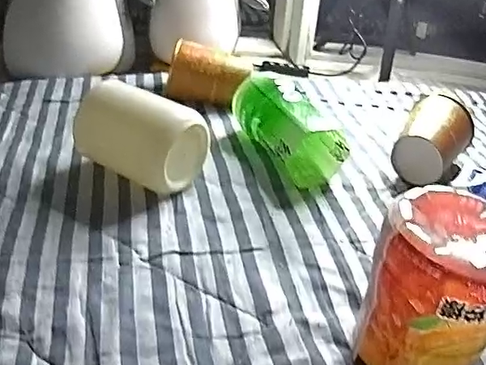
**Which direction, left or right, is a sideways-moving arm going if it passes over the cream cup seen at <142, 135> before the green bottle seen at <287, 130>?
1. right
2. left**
1

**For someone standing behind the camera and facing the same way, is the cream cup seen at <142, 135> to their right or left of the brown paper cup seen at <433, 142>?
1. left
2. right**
1

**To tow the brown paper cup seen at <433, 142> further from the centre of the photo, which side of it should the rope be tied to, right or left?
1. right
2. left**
1

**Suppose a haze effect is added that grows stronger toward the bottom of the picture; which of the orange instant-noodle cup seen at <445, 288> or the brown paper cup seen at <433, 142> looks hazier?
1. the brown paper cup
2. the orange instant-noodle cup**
2

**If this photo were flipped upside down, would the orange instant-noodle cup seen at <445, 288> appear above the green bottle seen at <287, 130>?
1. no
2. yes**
2

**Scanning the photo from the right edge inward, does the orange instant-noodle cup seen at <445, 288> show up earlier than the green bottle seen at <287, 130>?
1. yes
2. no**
1

